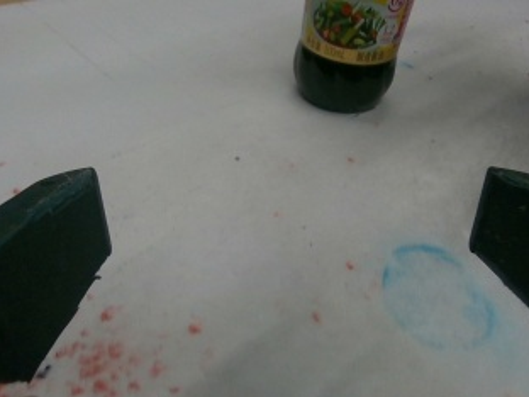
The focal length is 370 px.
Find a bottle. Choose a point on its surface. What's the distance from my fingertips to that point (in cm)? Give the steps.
Where the fingertips would meet: at (303, 223), depth ≈ 11.2 cm
Bottle: at (348, 51), depth ≈ 20.5 cm
Ahead = object depth - fingertip depth = 20.5 - 11.2 = 9.3 cm
Right of the fingertips ≈ 3.3 cm
Down from the fingertips ≈ -9.2 cm
Distance = √(ahead² + right² + down²) = √(9.3² + 3.3² + (-9.2)²) = 13.5 cm
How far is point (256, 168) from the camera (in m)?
0.20
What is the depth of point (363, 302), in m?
0.15
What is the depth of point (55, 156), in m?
0.19
